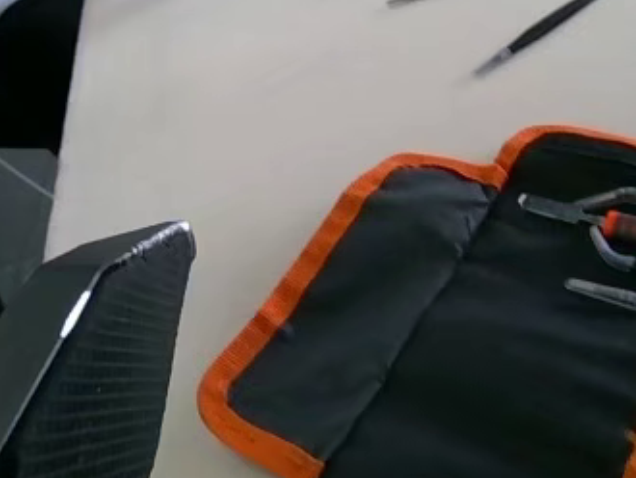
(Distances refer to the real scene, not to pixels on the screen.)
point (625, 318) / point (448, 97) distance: 0.159 meters
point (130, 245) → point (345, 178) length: 0.264 meters
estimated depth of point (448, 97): 0.369 meters
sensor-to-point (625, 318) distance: 0.250 meters
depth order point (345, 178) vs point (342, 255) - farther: point (345, 178)
